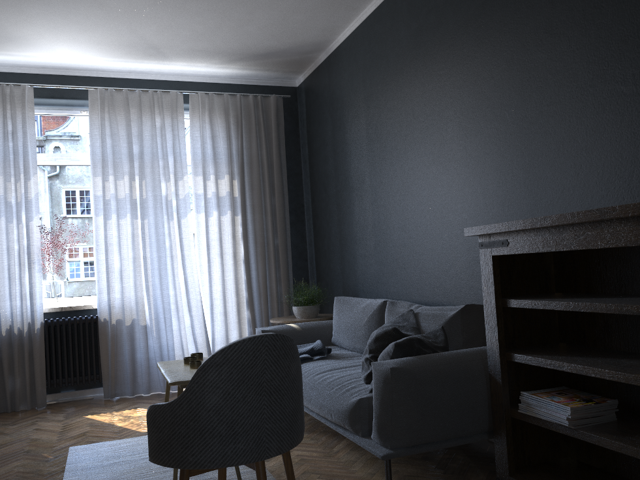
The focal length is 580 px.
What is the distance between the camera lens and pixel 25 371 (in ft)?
15.8

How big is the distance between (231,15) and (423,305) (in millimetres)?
2617

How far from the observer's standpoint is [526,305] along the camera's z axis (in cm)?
237

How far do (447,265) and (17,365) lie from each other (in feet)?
12.0

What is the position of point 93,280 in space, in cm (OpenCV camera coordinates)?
(-214, 39, 547)

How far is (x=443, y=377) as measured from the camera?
8.35 feet

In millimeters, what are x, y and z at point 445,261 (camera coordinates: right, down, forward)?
(788, 137, 3622)

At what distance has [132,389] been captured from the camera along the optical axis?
510 centimetres

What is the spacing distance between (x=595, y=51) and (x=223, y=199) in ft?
12.2

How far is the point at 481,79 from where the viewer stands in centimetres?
321

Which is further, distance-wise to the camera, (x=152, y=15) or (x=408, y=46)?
(x=152, y=15)

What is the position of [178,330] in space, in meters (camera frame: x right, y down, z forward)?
(-1.30, 0.83, 5.29)

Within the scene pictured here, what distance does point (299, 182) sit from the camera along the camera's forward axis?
6033 millimetres

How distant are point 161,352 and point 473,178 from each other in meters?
3.30

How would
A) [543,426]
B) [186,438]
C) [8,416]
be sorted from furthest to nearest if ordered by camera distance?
[8,416]
[543,426]
[186,438]

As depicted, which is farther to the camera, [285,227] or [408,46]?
[285,227]

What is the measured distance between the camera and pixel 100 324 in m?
5.10

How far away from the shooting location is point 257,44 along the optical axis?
16.5ft

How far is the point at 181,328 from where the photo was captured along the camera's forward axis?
5259 millimetres

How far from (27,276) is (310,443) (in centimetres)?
302

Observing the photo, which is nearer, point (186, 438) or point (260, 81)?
point (186, 438)

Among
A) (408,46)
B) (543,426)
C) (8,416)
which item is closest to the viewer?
(543,426)

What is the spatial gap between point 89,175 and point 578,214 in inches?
186
